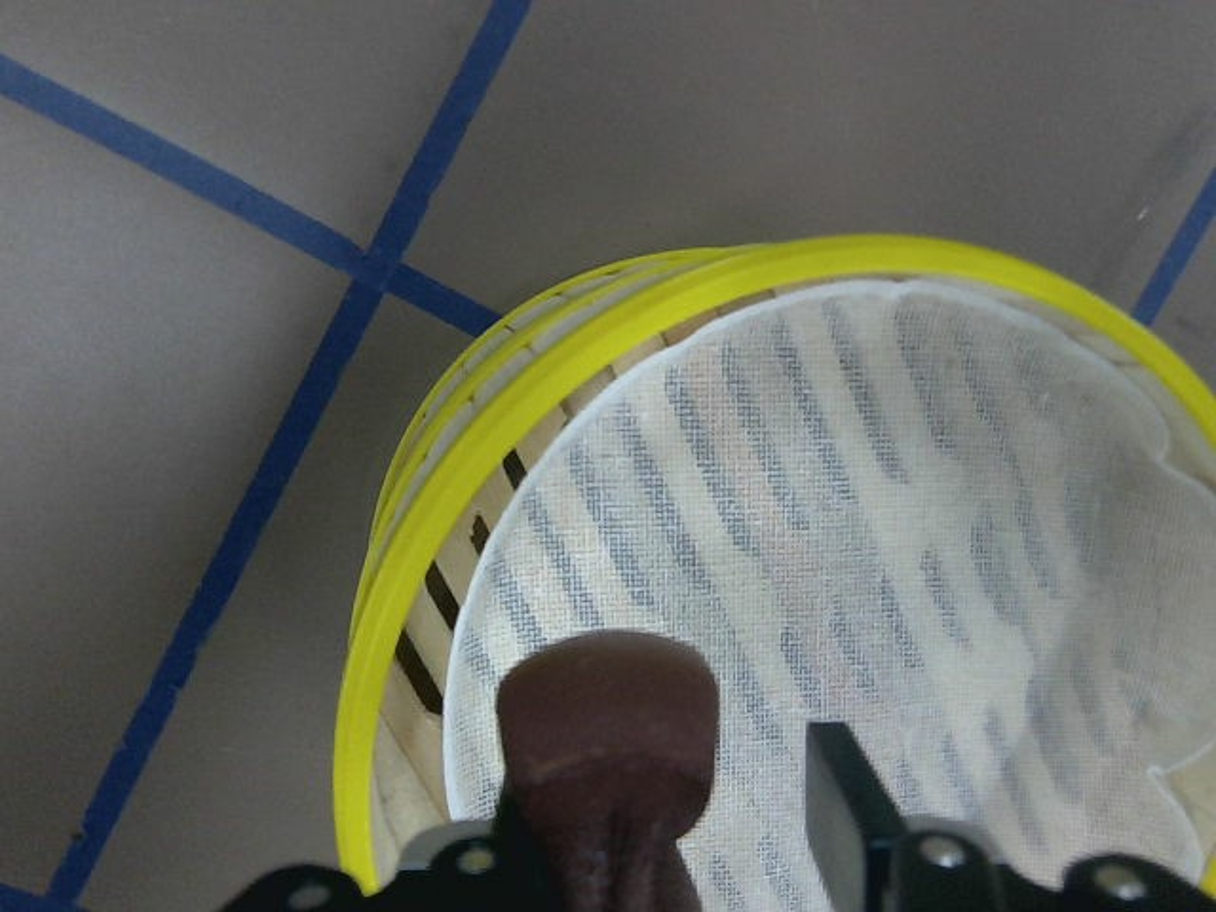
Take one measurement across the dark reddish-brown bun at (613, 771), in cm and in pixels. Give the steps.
True size ≈ 2.9 cm
Edge pixels: (504, 771), (713, 771)
Apparent size = 713 − 504 = 209 px
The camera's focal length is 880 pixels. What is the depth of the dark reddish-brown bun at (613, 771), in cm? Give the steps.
Depth = focal length × true size ÷ apparent size = 880 × 2.9 ÷ 209 = 12.2 cm
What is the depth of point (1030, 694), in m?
0.239
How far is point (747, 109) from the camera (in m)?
0.281
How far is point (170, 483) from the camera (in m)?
0.271
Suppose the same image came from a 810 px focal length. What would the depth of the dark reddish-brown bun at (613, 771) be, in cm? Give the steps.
Depth = focal length × true size ÷ apparent size = 810 × 2.9 ÷ 209 = 11.2 cm
